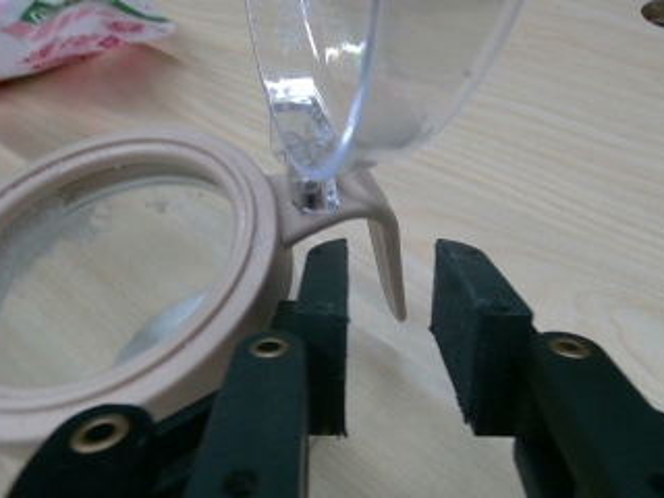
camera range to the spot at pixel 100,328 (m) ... 0.193
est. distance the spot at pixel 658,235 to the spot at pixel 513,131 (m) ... 0.090
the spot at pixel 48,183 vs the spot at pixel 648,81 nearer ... spot at pixel 48,183
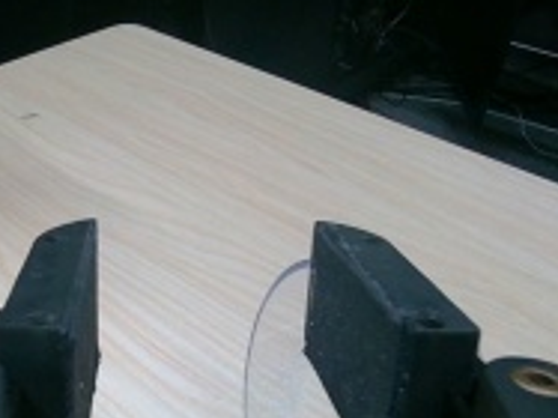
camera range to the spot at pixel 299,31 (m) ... 1.690
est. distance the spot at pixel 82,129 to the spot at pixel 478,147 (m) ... 1.472
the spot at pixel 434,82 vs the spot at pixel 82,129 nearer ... spot at pixel 82,129
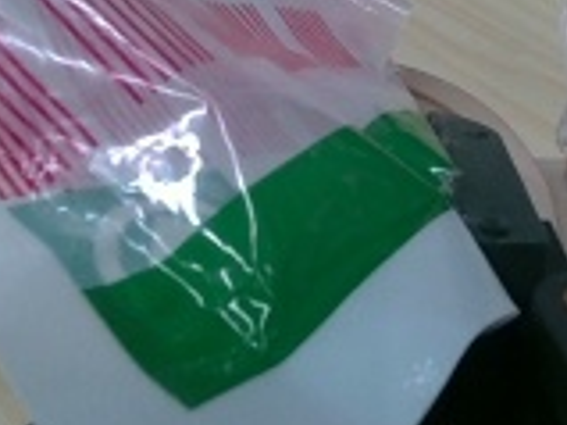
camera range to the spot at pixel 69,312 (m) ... 0.062
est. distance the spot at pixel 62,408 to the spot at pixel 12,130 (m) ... 0.022
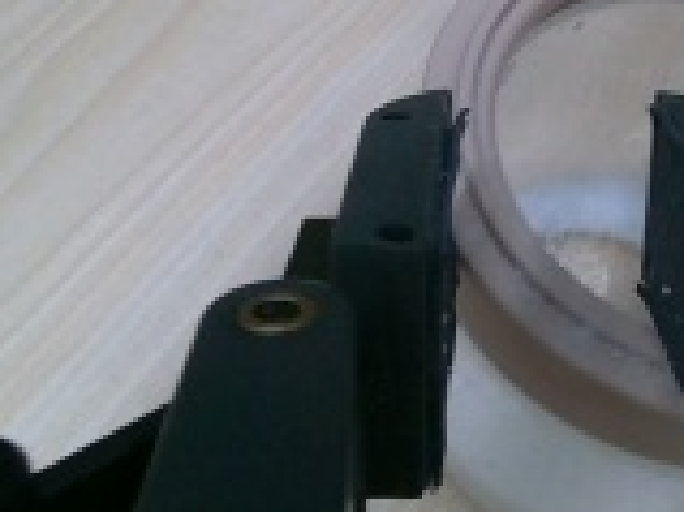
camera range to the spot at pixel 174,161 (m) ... 0.223
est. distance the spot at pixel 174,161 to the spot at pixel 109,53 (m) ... 0.037
